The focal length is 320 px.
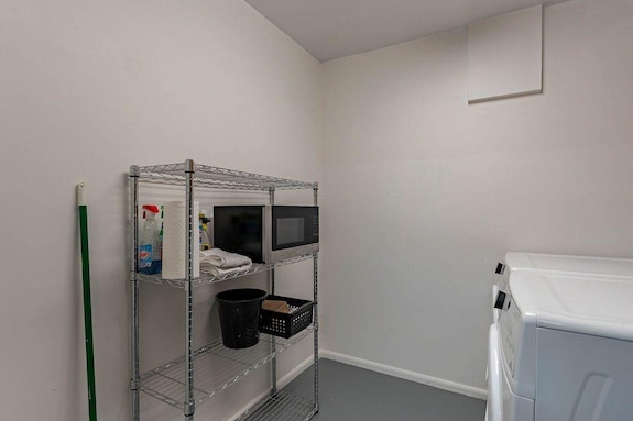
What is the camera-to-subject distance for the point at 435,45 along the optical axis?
2166 millimetres

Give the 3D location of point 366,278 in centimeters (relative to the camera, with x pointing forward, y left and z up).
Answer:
(243, -39, -53)

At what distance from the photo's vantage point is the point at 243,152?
190 cm

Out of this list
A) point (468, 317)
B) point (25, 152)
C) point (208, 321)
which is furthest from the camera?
point (468, 317)

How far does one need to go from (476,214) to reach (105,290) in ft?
6.69

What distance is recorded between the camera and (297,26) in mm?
2138

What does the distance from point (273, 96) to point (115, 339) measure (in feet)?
5.31

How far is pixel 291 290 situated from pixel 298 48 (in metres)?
1.79

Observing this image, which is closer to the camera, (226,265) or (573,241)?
(226,265)

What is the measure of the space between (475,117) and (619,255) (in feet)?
3.67

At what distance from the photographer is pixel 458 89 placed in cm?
209

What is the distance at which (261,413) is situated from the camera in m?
1.89

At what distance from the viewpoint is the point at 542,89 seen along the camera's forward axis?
6.03 ft

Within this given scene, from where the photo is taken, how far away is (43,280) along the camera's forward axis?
1087 mm

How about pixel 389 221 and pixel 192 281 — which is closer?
pixel 192 281

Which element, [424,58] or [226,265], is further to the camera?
[424,58]

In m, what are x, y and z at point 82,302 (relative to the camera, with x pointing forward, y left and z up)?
(1.18, 0.85, -0.34)

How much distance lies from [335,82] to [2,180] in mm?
2165

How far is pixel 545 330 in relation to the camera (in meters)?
0.71

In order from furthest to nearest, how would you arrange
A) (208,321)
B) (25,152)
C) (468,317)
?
(468,317), (208,321), (25,152)

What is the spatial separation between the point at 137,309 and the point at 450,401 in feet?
6.28

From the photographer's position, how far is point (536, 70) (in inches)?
72.1

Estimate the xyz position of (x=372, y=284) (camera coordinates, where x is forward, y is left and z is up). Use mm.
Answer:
(2404, -434, -566)
